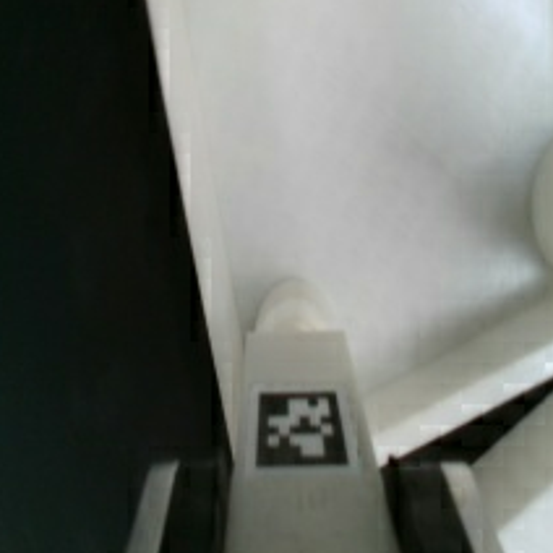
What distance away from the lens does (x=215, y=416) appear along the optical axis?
6.86 inches

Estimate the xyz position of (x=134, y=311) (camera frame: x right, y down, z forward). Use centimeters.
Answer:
(-5.9, 0.8, 17.0)

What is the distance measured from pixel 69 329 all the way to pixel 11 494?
0.160ft

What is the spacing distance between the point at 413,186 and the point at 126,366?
125 mm

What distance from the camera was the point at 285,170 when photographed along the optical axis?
0.540 ft

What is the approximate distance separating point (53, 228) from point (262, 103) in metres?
0.09

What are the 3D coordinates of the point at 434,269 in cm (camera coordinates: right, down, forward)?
(6.4, -0.1, 16.8)

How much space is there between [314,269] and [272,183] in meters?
0.03

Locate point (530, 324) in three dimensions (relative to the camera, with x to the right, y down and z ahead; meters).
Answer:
(0.103, 0.011, 0.167)

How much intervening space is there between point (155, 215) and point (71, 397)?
0.184 ft

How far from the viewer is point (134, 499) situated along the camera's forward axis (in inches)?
6.96

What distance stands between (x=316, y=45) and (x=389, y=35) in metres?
0.03

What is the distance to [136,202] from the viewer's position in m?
0.17

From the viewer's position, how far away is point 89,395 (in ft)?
0.57

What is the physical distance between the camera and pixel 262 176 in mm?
165

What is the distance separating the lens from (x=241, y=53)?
0.526 feet

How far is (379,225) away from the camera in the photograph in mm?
167

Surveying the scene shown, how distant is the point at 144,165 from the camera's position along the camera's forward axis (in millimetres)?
165
